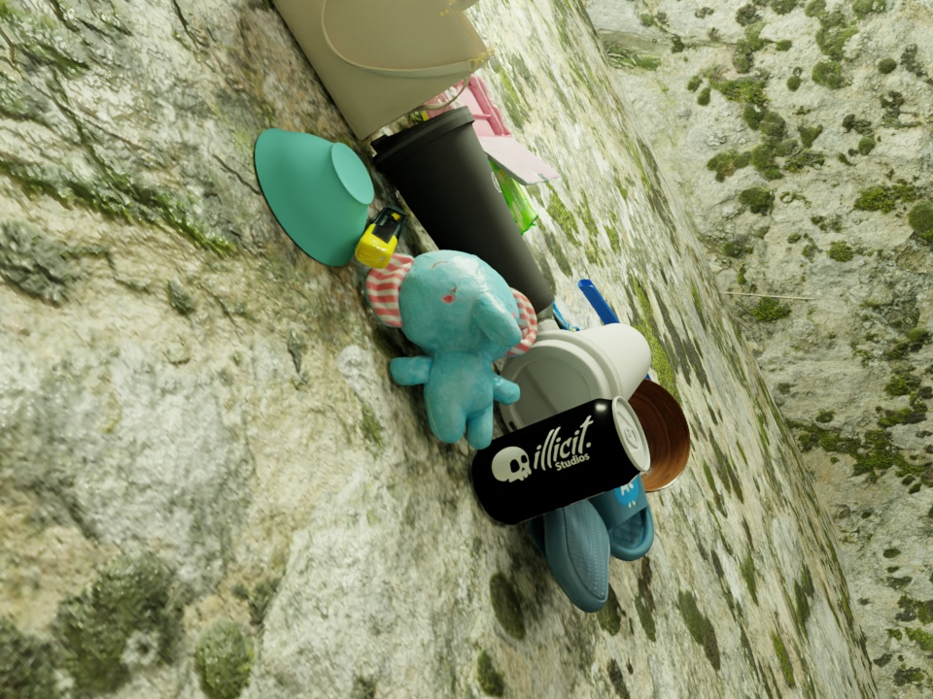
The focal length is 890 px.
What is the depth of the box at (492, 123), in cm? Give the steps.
Edge pixels: (451, 88), (529, 184)
Actual size parallel to the image plane ≈ 14.7 cm
Apparent size = √((529 - 451)² + (184 - 88)²) = 124 px
Distance = focal length · actual size / apparent size = 890 · 14.7 / 124 = 105.5 cm
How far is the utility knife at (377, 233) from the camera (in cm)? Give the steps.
Edge pixels: (396, 206), (366, 266)
Actual size parallel to the image plane ≈ 5.8 cm
Apparent size = √((396 - 366)² + (266 - 206)²) = 67 px
Distance = focal length · actual size / apparent size = 890 · 5.8 / 67 = 77.0 cm
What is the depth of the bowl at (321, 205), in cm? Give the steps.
Edge pixels: (313, 134), (314, 259)
Actual size parallel to the image plane ≈ 10.1 cm
Apparent size = √((314 - 313)² + (259 - 134)²) = 125 px
Distance = focal length · actual size / apparent size = 890 · 10.1 / 125 = 71.9 cm
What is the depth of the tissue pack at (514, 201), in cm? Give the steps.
Edge pixels: (490, 159), (524, 234)
Actual size parallel to the image plane ≈ 10.7 cm
Apparent size = √((524 - 490)² + (234 - 159)²) = 82 px
Distance = focal length · actual size / apparent size = 890 · 10.7 / 82 = 116.1 cm
